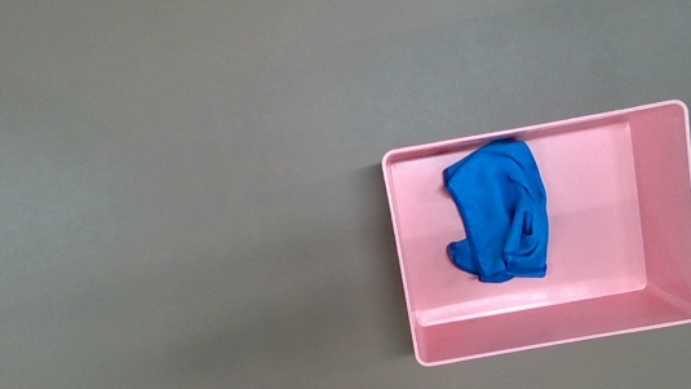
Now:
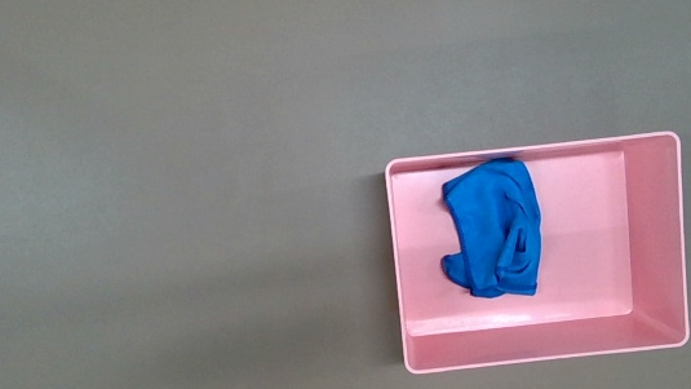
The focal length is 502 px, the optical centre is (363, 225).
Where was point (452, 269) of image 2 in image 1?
[459, 256]
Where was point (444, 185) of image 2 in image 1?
[445, 171]
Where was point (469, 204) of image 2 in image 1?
[471, 189]
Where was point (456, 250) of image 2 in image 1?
[461, 236]
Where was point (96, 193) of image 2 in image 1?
[93, 204]
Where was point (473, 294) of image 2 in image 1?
[481, 279]
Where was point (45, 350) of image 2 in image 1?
[58, 364]
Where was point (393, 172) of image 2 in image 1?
[391, 162]
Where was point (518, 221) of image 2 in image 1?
[523, 203]
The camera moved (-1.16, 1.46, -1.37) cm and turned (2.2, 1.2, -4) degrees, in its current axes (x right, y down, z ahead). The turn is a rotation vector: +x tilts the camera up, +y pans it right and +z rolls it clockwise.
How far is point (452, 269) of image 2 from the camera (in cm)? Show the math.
Match in image 1: (459, 256)
Lens distortion: small
Corrected for the turn = (459, 256) rotated by (-2.2, -1.2, 4) degrees = (445, 282)
Parallax in y = 282 - 269 = 13 px
Pixels from centre = 282 - 225 = 57 px
Depth = (focal length × move down - pixels from centre × move ahead) / parallax = (502 × 1.46 - 57 × (-1.37)) / 13 = (732.92 - (-78.09)) / 13 = 811.01 / 13 = 62.4 cm
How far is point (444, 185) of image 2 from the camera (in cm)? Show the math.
Match in image 1: (445, 171)
Lens distortion: small
Corrected for the turn = (445, 171) rotated by (-2.2, -1.2, 4) degrees = (437, 196)
Parallax in y = 196 - 185 = 11 px
Pixels from centre = 196 - 225 = -29 px
Depth = (focal length × move down - pixels from centre × move ahead) / parallax = (502 × 1.46 - (-29) × (-1.37)) / 11 = (732.92 - 39.73) / 11 = 693.19 / 11 = 63.0 cm
